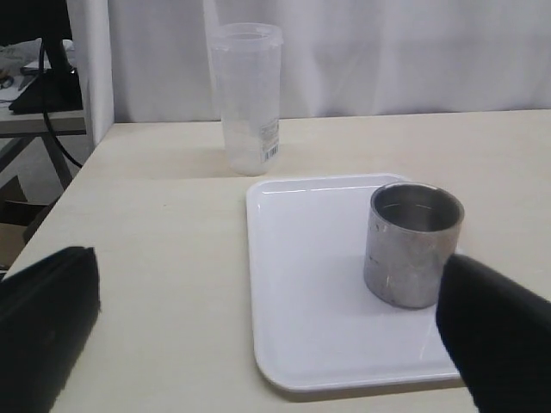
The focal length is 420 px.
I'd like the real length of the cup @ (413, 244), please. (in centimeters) 10.2
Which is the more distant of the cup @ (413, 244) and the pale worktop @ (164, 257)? pale worktop
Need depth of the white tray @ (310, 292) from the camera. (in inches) 14.3
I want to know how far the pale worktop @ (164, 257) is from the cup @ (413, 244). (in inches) 9.0
